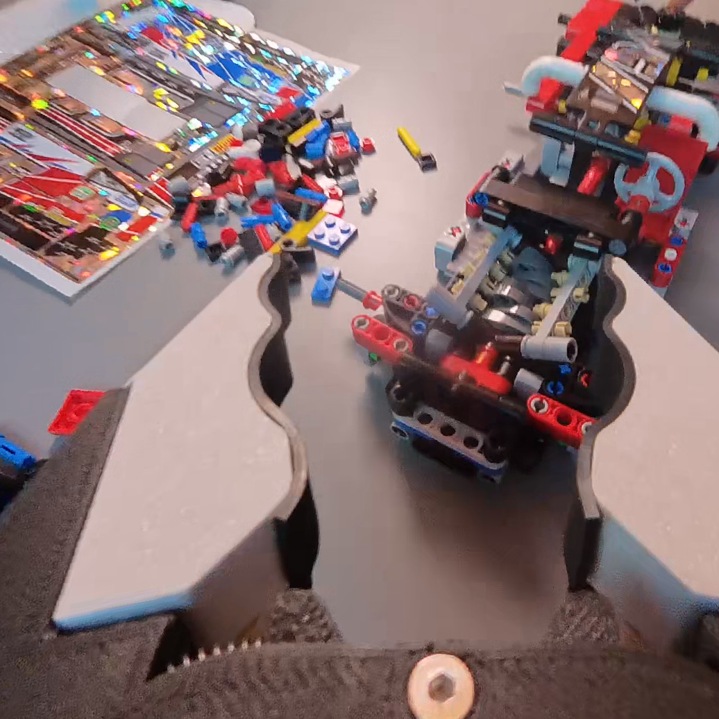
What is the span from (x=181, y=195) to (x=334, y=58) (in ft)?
0.463

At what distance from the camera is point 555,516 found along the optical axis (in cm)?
17.2

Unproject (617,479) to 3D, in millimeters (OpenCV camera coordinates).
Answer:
(35, 16, 72)

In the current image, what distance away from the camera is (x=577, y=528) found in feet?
0.246

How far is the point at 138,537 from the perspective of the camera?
0.074 meters

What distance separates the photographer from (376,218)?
0.253 metres

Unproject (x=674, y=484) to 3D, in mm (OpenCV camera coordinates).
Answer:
(42, 16, 71)

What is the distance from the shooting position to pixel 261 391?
94 mm

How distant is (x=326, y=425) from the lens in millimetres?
201

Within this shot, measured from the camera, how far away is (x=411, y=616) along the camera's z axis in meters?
0.165

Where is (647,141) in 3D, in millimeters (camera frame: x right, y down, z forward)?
(106, -81, 186)

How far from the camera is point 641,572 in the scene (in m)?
0.064

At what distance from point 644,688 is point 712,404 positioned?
0.048m

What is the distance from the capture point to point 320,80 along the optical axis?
0.319m
